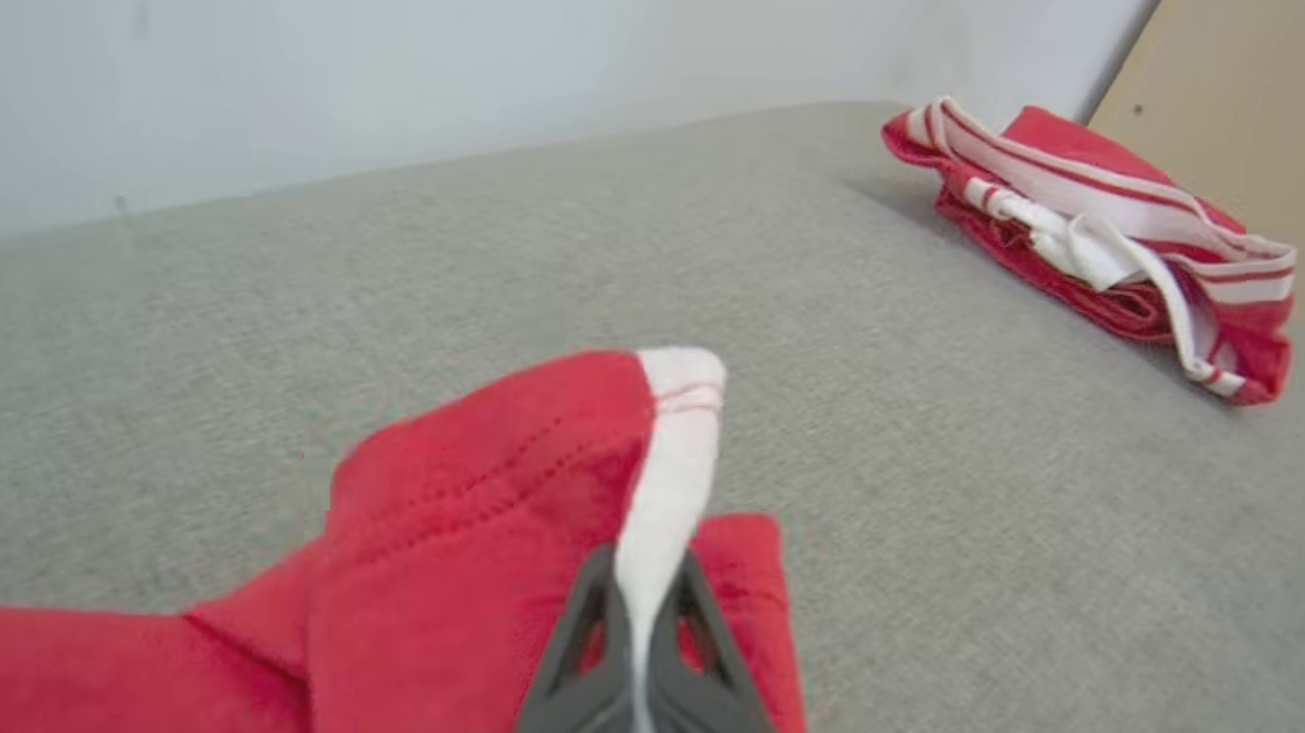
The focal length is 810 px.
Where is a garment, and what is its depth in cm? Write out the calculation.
Pixel: (1071, 211)
Edge pixels: (904, 113), (1287, 341)
Span in pixels = √((1287 − 904)² + (341 − 113)²) = 446 px
True span ≈ 17.4 cm
Distance from the camera = focal length × true span / span in pixels = 810 × 17.4 / 446 = 31.6 cm
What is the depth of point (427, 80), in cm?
49.9
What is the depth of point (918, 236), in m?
0.349
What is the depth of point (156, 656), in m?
0.128
